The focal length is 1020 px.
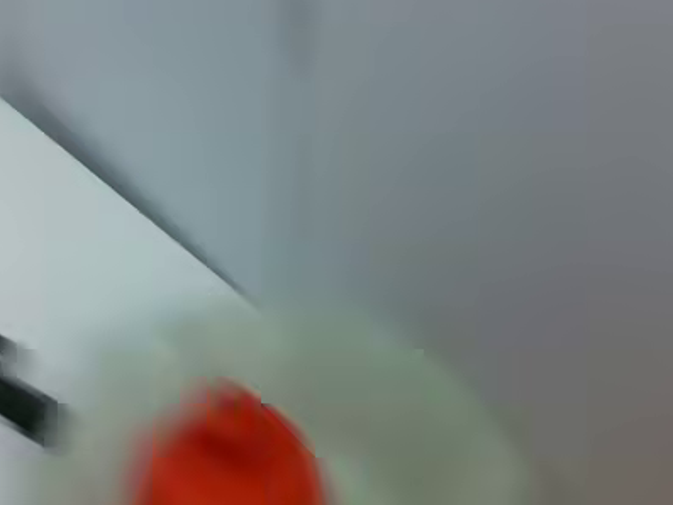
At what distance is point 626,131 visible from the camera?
1.224 ft

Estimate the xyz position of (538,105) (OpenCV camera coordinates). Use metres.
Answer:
(0.077, -0.056, 0.398)

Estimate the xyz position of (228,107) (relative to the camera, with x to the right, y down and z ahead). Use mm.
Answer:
(-60, -80, 563)

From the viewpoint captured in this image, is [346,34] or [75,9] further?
[75,9]

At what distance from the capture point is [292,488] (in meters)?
0.45

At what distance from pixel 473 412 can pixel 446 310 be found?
0.05 m

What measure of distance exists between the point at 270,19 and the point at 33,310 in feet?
0.72

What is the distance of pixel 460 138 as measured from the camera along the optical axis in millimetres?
436

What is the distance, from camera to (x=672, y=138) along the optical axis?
1.182ft

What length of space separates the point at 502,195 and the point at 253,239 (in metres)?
0.20

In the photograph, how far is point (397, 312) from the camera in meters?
0.51

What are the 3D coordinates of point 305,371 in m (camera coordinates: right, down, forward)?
(-0.016, 0.061, 0.524)

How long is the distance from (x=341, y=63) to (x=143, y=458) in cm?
20.0

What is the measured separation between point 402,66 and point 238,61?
125 mm

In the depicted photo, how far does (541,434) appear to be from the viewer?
0.46 m

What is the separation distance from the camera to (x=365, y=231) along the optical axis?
507 mm

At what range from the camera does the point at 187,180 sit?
0.62 meters

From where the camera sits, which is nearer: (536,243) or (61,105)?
(536,243)

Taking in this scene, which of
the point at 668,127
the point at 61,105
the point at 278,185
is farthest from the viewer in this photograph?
the point at 61,105

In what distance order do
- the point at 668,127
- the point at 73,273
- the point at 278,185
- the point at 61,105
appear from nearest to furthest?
the point at 668,127 → the point at 278,185 → the point at 73,273 → the point at 61,105

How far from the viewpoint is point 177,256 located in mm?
643

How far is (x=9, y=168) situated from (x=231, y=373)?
0.28 metres
